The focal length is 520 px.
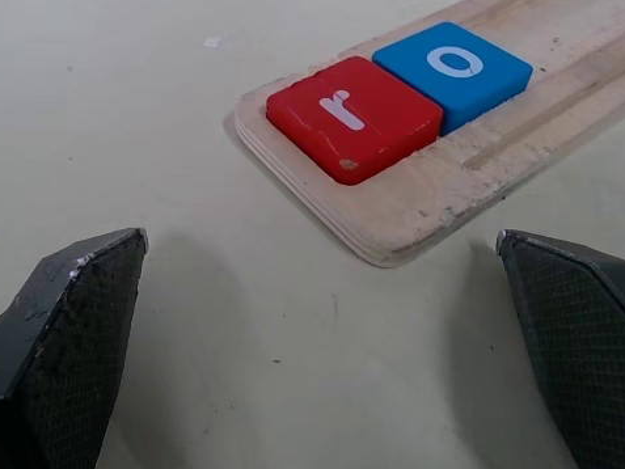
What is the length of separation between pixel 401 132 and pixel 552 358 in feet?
0.191

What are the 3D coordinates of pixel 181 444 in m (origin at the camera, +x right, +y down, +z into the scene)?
(-0.022, 0.035, 0.086)

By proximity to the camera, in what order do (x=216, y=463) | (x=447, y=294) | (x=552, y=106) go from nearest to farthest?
(x=216, y=463) < (x=447, y=294) < (x=552, y=106)

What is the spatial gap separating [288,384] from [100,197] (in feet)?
0.203

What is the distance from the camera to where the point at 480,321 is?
0.103 metres

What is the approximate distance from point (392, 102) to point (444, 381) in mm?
66

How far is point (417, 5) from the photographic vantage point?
0.567 ft

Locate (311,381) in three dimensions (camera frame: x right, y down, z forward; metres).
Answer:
(0.000, 0.026, 0.094)

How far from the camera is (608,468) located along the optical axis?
0.238 feet

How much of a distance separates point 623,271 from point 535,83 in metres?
0.090

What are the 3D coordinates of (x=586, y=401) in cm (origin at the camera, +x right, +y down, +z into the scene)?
(3.9, 2.4, 7.7)

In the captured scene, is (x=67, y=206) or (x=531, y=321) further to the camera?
(x=67, y=206)

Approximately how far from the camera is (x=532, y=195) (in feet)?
0.400

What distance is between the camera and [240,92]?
0.141 metres

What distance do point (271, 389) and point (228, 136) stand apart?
67 millimetres

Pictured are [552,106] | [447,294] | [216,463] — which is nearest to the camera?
[216,463]

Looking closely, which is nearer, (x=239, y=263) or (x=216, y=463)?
(x=216, y=463)

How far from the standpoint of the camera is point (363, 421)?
9.0 centimetres

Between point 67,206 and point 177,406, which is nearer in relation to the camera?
point 177,406

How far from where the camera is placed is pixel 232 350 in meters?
0.097

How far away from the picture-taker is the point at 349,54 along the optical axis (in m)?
0.153

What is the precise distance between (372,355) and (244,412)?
2.5 cm

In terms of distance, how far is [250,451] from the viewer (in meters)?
0.086
